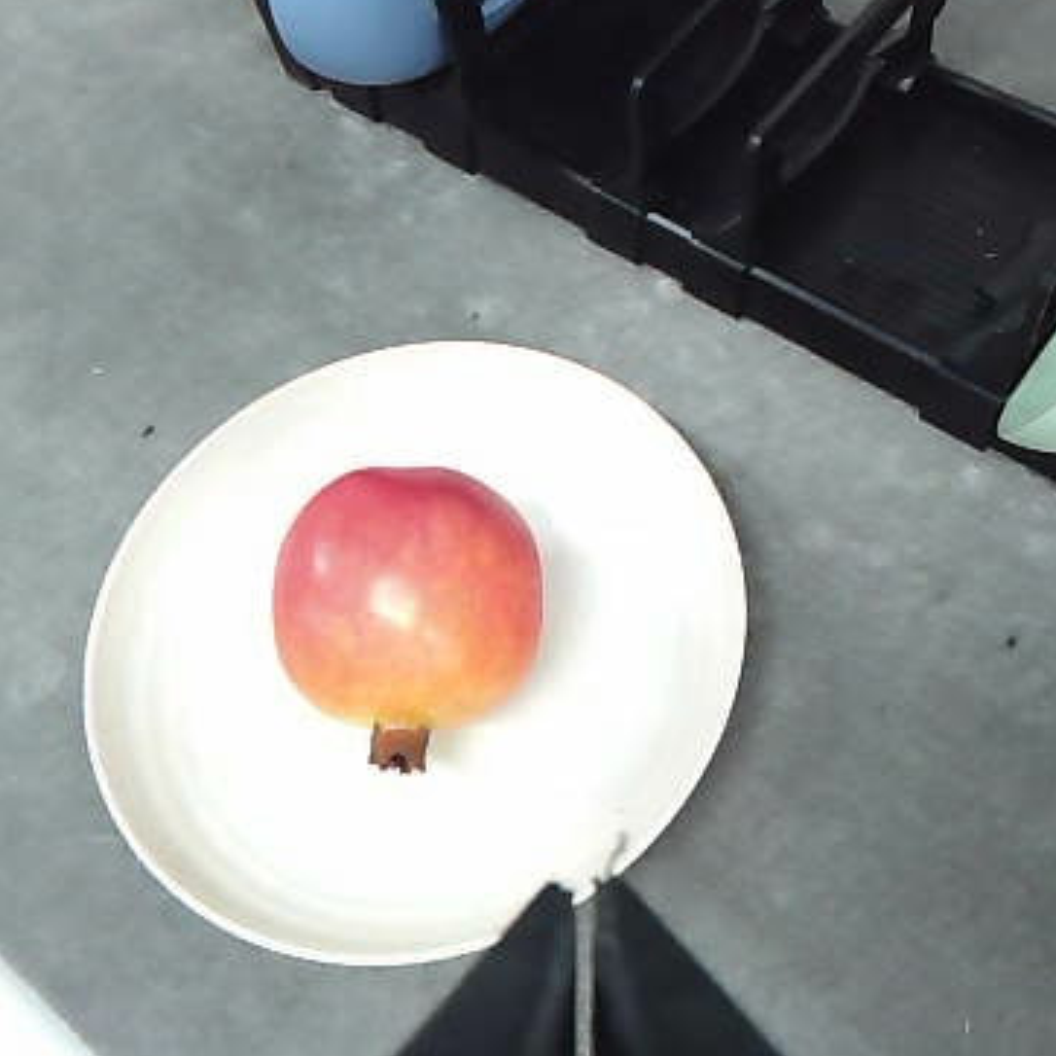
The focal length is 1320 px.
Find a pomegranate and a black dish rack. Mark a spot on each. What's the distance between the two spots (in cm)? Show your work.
Pomegranate: pixel (404, 599), depth ≈ 36.1 cm
Black dish rack: pixel (876, 205), depth ≈ 45.7 cm
Difference in the image plane ≈ 20.4 cm
Depth difference = 45.7 − 36.1 = 9.6 cm
Distance = √(difference in the image plane² + depth difference²) = √(20.4² + 9.6²) = 22.5 cm
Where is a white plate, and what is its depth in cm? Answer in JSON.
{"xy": [208, 792], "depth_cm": 39.9}
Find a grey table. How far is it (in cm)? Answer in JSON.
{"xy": [1022, 792], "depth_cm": 37.2}
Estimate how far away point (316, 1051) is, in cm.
37.0
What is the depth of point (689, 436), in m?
0.439
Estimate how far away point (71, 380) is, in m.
0.488
